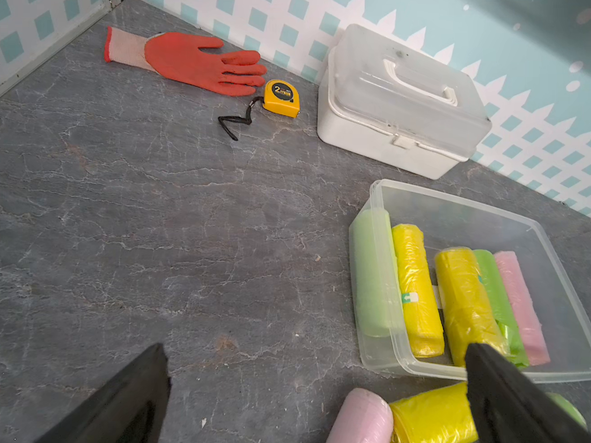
If a zoomed-in crop is centered on the pink roll at pixel (358, 438) and I want it on the bright green roll at pixel (490, 276) instead, which way do I slide the crop, right or left? Answer: Right.
Would moving the bright green roll at pixel (490, 276) a bit to the left, as the camera sees it, bring it sideways closer to the pink roll at pixel (358, 438)? Answer: Yes.
If two balls were rolled at equal speed straight from the camera, one to the bright green roll at pixel (490, 276) and one to the pink roll at pixel (358, 438), which object would be hit first, the pink roll at pixel (358, 438) or the bright green roll at pixel (490, 276)? Answer: The pink roll.
Someone directly in front of the camera, looking back at it, wants to face the storage box at pixel (400, 108). Should they turn right or left? Answer: Left.
Suppose a robot must pull the storage box at pixel (400, 108), not push it, so it ends up further off-centre in the image. Which side of the storage box at pixel (400, 108) should the gripper hold, left or right? Answer: Right.
